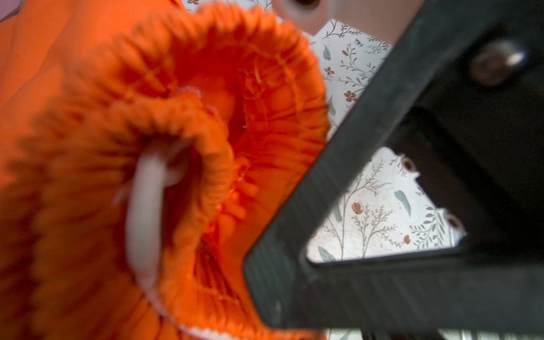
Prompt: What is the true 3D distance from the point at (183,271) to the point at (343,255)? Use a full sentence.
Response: Taking depth into account, the point at (183,271) and the point at (343,255) are 15 cm apart.

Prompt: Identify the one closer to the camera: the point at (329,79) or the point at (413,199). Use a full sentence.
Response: Of the two, the point at (329,79) and the point at (413,199), the one nearest the camera is the point at (413,199).

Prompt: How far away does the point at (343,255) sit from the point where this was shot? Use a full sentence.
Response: From the lens, the point at (343,255) is about 17 cm away.

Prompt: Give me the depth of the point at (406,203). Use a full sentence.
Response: The point at (406,203) lies at roughly 21 cm from the camera.

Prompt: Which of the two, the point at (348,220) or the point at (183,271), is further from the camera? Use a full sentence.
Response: Of the point at (348,220) and the point at (183,271), the more distant from the viewpoint is the point at (348,220).

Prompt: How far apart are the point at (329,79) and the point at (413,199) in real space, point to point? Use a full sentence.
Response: The point at (329,79) and the point at (413,199) sit about 17 cm from each other.

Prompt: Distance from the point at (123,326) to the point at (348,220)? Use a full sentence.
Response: The estimated distance from the point at (123,326) to the point at (348,220) is 17 cm.

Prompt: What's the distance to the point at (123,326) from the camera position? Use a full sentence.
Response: The point at (123,326) sits 6 cm from the camera.

